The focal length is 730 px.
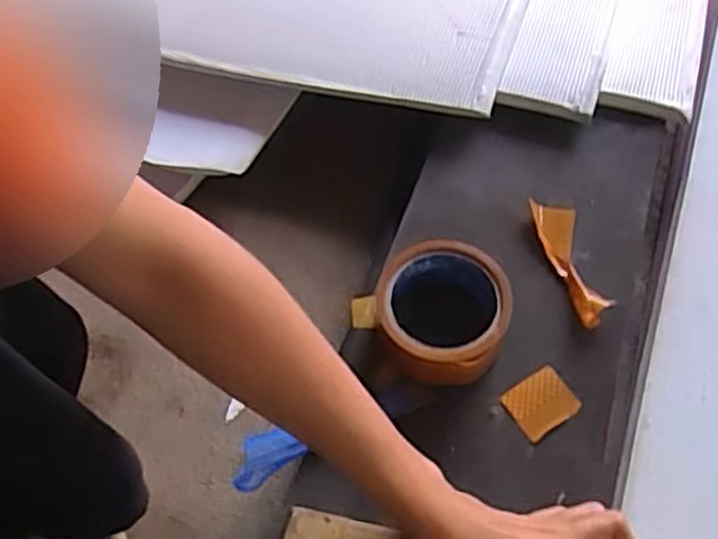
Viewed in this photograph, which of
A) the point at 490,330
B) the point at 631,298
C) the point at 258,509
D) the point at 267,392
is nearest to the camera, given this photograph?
the point at 267,392

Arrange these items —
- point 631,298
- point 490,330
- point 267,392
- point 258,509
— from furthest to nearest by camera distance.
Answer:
point 631,298
point 258,509
point 490,330
point 267,392

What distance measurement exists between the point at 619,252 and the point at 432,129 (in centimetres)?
18.8

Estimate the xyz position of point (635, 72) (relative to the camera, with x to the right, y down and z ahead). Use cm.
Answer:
(24.6, -17.5, 64.9)

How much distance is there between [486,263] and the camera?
0.522m

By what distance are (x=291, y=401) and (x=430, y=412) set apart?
0.162 metres

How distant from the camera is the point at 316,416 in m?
0.379

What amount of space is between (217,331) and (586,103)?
0.400 meters

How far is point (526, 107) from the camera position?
63.1 cm

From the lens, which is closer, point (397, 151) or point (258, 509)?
point (258, 509)

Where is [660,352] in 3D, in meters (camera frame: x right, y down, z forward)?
(0.220, 0.060, 0.533)

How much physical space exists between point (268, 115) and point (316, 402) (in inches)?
14.46

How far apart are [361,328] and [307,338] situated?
0.588 feet

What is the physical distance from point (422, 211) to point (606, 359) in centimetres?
18.8

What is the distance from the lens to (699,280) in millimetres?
567

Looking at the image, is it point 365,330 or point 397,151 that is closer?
point 365,330

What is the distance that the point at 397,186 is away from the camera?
0.653m

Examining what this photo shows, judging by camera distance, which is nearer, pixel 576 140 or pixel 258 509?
pixel 258 509

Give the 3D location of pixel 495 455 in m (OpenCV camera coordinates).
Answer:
(0.093, 0.126, 0.496)

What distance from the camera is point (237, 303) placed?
363 mm

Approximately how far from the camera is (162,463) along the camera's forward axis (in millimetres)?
567

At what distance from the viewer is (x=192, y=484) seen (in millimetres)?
555

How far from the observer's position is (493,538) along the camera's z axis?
40.9 cm
